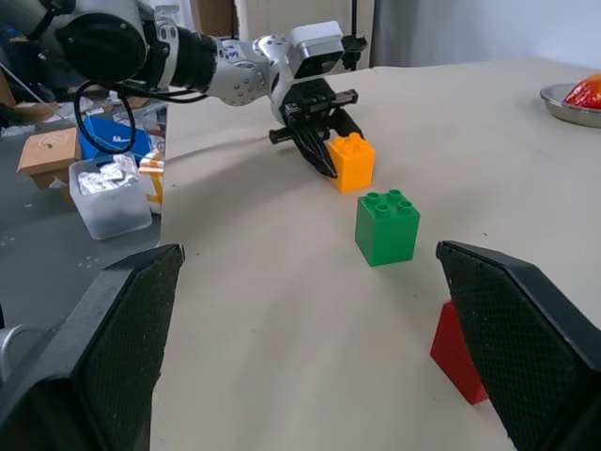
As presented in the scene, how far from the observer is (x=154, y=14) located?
327mm

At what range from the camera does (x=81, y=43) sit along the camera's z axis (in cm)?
28.0

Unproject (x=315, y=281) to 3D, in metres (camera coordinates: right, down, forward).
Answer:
(0.013, 0.038, 0.242)

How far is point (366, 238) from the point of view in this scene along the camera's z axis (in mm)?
253

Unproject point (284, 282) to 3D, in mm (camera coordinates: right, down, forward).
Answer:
(-7, 38, 243)

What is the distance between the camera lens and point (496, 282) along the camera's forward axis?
0.076 metres

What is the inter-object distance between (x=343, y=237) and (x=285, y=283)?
0.065 meters

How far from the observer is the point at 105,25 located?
27.8cm

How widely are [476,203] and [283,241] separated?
0.549 ft

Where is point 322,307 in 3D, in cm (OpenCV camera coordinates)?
(1.7, 5.0, 22.1)

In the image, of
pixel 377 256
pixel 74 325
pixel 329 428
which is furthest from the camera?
pixel 377 256

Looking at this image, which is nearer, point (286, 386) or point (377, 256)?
point (286, 386)

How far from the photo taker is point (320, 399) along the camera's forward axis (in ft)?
0.564

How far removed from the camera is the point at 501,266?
0.076 metres

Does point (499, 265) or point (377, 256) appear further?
point (377, 256)

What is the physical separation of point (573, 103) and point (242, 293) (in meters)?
0.508

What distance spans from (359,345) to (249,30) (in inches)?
41.10

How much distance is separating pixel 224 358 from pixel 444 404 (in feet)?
0.356

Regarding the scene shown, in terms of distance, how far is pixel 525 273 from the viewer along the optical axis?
0.239 ft

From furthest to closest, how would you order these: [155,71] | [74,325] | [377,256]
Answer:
[155,71] > [377,256] > [74,325]

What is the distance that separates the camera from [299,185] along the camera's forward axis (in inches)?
13.82

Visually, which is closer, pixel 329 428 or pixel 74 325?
pixel 74 325

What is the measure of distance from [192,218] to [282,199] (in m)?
0.078
